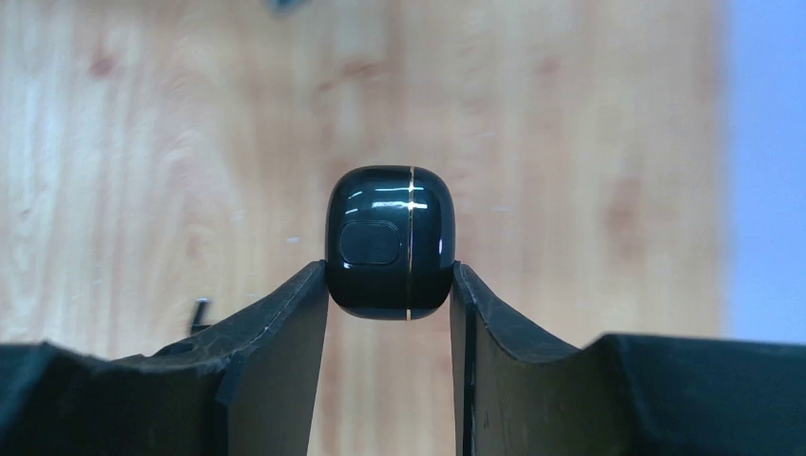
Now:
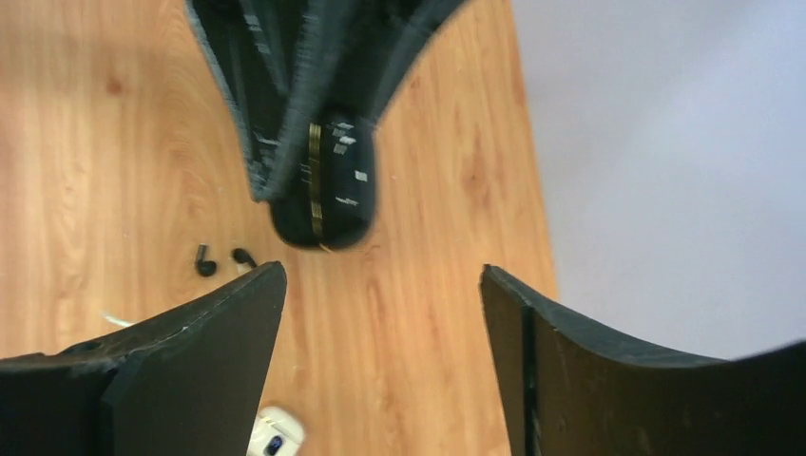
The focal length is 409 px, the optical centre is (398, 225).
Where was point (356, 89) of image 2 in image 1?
moved
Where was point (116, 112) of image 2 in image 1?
[101, 102]
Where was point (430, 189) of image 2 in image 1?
[551, 228]
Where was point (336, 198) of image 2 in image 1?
moved
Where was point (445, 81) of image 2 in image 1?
[598, 63]
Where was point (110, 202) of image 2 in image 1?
[80, 233]
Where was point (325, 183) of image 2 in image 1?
moved
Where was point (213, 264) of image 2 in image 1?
hidden
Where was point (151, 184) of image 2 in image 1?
[140, 209]
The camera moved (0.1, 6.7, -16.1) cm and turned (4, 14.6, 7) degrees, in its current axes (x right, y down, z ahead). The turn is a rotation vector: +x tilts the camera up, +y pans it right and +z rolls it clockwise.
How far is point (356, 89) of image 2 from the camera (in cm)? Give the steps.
In image 1: it moved, so can't triangulate
Depth by eye ~ 15.4 cm
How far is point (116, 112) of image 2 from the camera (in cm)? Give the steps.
In image 1: (101, 102)
Lens distortion: small
Corrected for the turn = (101, 102) rotated by (-4, -14.6, -7) degrees = (-107, 157)
Shift in x = -107 - 116 = -223 px
Pixels from centre = -107 - 398 = -505 px
Depth = (focal length * move right - pixels from centre * move ahead) / shift = (409 * 0.1 - (-505) * (-16.1)) / (-223) = (40.9 - 8130.5) / (-223) = -8089.6 / (-223) = 36.3 cm
